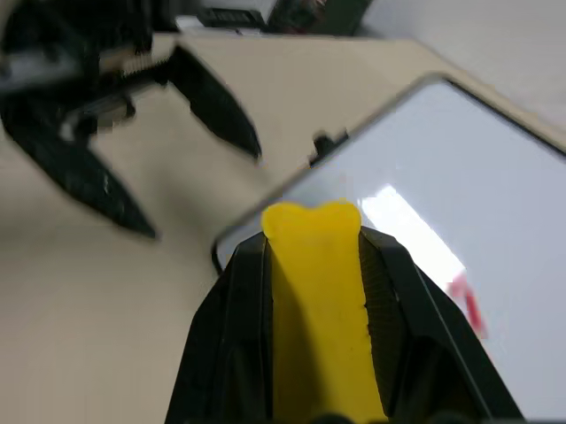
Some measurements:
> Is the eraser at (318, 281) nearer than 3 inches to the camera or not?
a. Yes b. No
b
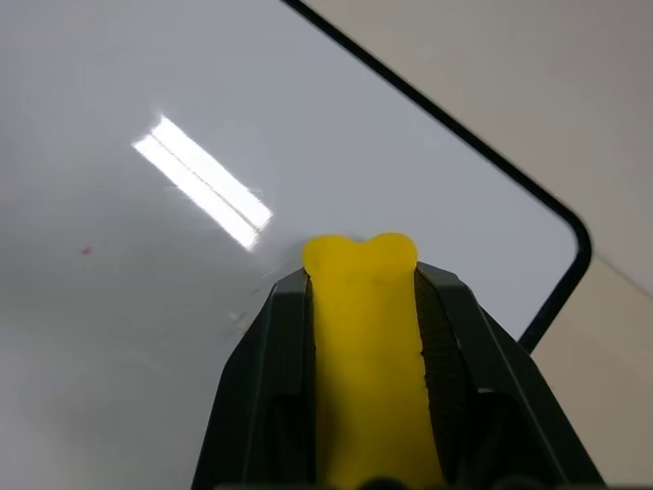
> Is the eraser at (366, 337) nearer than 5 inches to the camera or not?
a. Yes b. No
a
